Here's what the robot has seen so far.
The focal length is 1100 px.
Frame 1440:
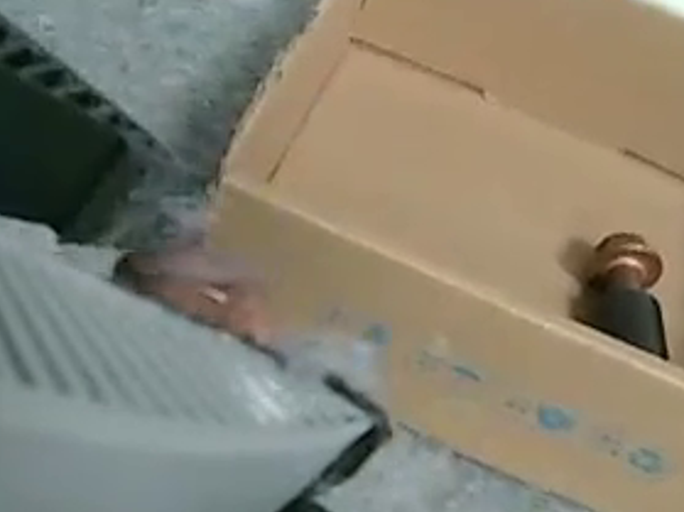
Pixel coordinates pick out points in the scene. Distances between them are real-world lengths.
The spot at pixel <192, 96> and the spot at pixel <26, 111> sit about 9.0 in from each other.
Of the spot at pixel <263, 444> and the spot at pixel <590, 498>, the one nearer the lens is the spot at pixel <263, 444>.
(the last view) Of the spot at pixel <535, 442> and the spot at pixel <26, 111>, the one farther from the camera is the spot at pixel <535, 442>.
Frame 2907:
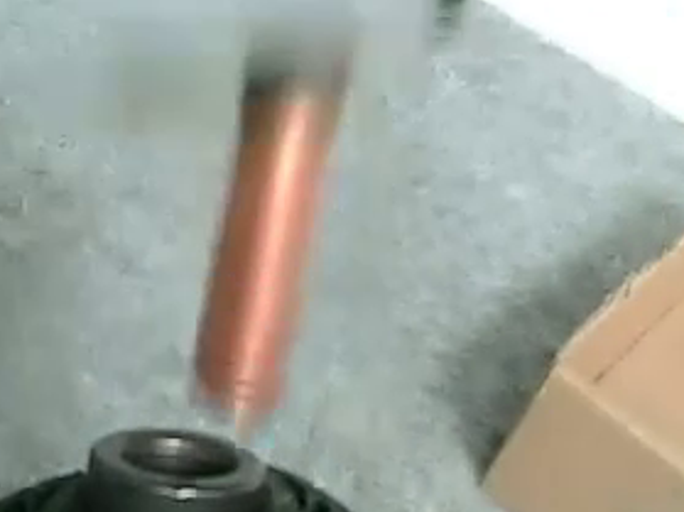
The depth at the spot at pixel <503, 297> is 14.5 in.
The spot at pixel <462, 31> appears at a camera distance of 19.5 in.
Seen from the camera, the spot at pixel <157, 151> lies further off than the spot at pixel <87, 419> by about 3.6 in.
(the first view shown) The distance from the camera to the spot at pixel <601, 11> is 14.0 in.
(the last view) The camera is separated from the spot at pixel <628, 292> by 11.9 in.
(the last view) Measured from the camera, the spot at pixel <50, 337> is 11.7 in away.
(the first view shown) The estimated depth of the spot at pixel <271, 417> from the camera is 3.6 in.
